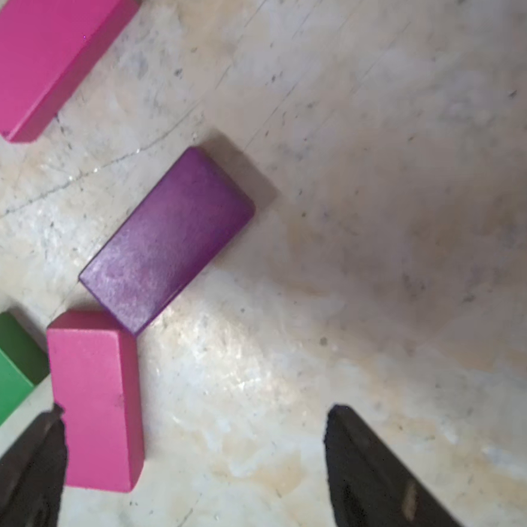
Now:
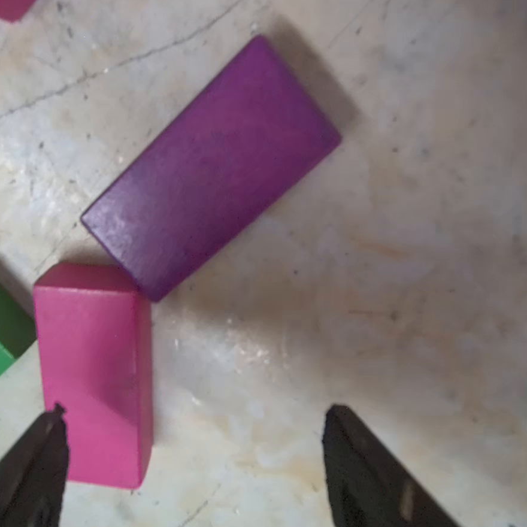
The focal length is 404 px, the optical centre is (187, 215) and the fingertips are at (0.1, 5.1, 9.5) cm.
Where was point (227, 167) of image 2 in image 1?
[177, 236]
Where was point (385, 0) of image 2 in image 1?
[282, 112]
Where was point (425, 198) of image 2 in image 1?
[331, 249]
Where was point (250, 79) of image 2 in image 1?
[187, 175]
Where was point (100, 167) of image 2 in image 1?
[94, 238]
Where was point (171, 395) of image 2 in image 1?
[156, 415]
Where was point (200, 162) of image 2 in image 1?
[158, 233]
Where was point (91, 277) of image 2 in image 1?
[88, 320]
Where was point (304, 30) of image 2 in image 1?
[229, 136]
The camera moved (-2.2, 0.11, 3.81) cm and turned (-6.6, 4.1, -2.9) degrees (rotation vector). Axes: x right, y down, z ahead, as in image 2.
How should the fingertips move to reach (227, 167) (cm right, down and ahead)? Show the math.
Same point in image 1: (177, 236)
Lens distortion: small
With the camera's turn undone = (177, 236) rotated by (6.6, -4.1, 2.9) degrees = (148, 188)
Shift in x = 148 - 227 = -79 px
Pixels from centre = 148 - 187 = -39 px
Depth = (focal length * move right - pixels from centre * move ahead) / shift = (404 * (-2.2) - (-39) * 3.81) / (-79) = (-888.8 - (-148.59)) / (-79) = -740.21 / (-79) = 9.4 cm
Right of the camera = (x - centre x) * depth / focal length = (227 - 187) * 9.4 / 404 = 0.9 cm
Down from the camera = (y - centre y) * depth / focal length = (167 - 215) * 9.4 / 404 = -1.1 cm
Offset = (right, down, depth) - fingertips = (0.9, -1.1, 9.4) - (0.1, 5.1, 9.5) = (0.8, -6.2, -0.1) cm
Between the fingers? no
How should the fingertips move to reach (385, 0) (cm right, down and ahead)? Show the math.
Same point in image 1: (282, 112)
Lens distortion: small
With the camera's turn undone = (282, 112) rotated by (6.6, -4.1, 2.9) degrees = (261, 67)
Shift in x = 261 - 385 = -124 px
Pixels from centre = 261 - 187 = 74 px
Depth = (focal length * move right - pixels from centre * move ahead) / shift = (404 * (-2.2) - 74 * 3.81) / (-124) = (-888.8 - 281.94) / (-124) = -1170.74 / (-124) = 9.4 cm
Right of the camera ~ 4.6 cm
Down from the camera ~ -4.7 cm
Offset = (right, down, depth) - fingertips = (4.6, -4.7, 9.4) - (0.1, 5.1, 9.5) = (4.5, -9.8, -0.1) cm
Between the fingers? no
